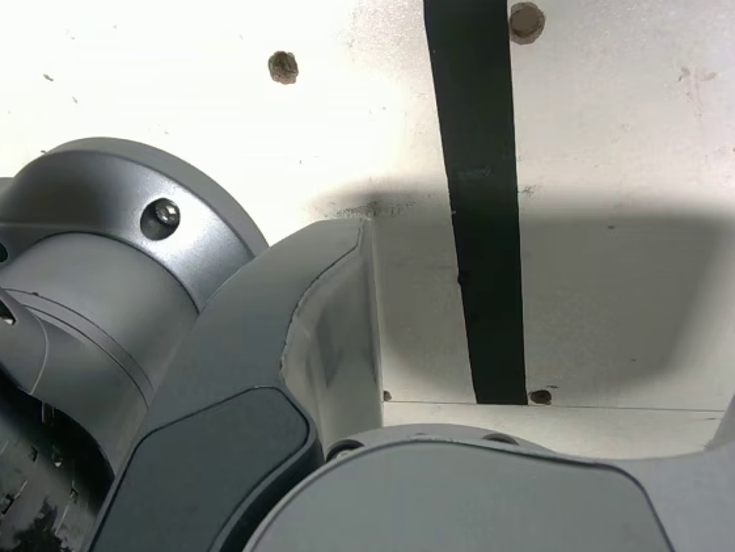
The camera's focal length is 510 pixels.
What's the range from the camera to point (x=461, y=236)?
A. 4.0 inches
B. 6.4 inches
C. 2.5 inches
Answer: B.
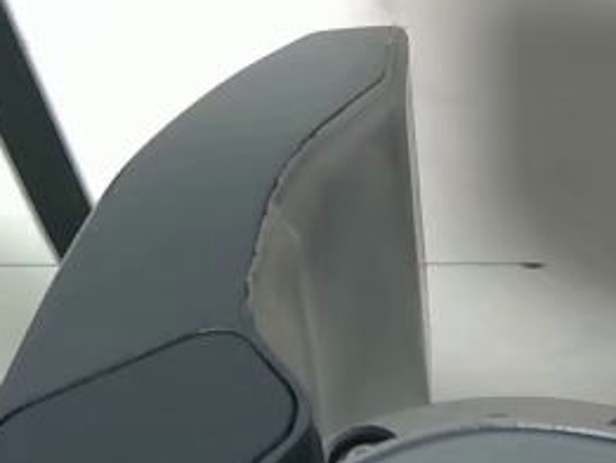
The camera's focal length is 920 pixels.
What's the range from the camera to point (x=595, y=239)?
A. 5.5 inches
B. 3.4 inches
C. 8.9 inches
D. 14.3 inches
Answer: C.
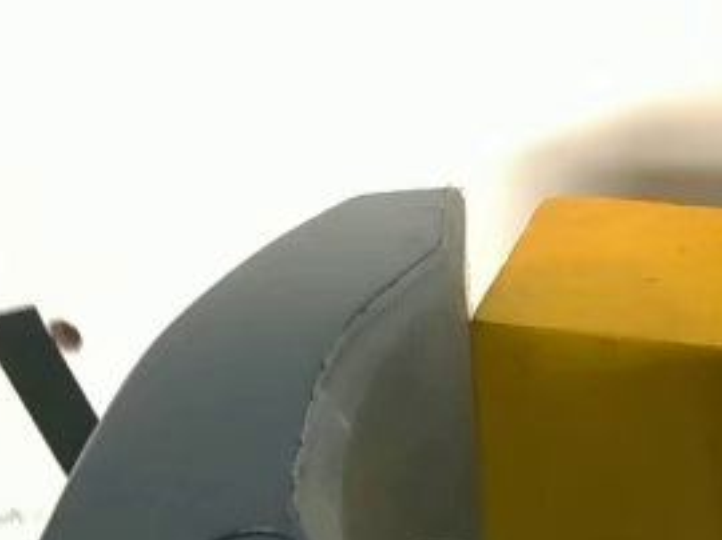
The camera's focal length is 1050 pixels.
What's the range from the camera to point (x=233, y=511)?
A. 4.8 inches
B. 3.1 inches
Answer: B.
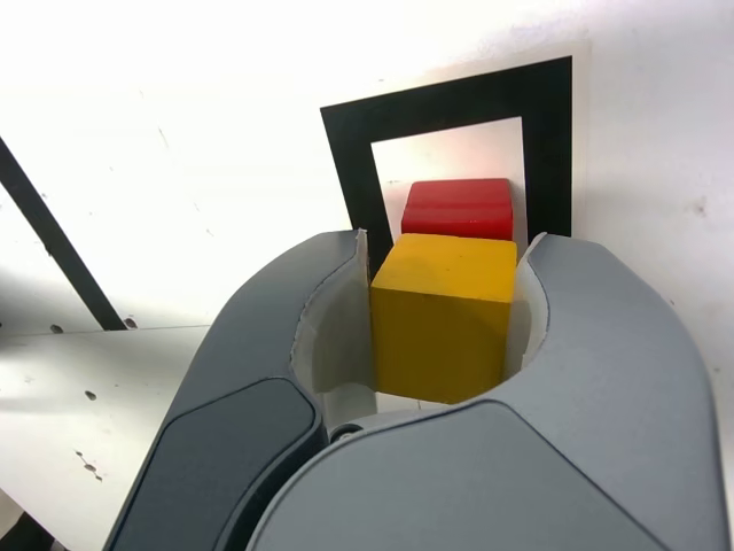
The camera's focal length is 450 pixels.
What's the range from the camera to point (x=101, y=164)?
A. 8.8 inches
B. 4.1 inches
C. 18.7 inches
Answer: A.
